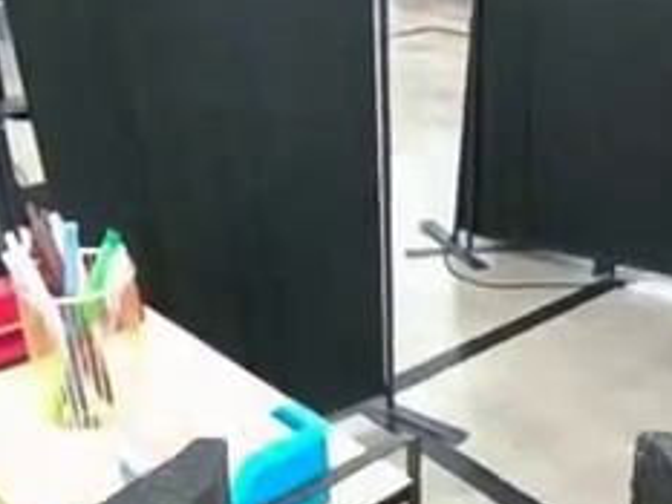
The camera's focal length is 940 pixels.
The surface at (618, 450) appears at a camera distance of 2.20 metres.
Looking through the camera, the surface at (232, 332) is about 2.05 metres away.
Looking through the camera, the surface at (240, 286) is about 2.02 metres away.
